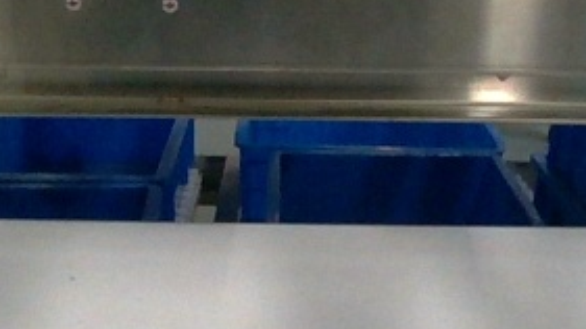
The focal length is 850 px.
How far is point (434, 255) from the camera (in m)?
0.561
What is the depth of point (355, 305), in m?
0.514
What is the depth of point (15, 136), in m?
1.488
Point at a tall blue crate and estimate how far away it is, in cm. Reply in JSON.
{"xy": [309, 171], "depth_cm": 125.3}
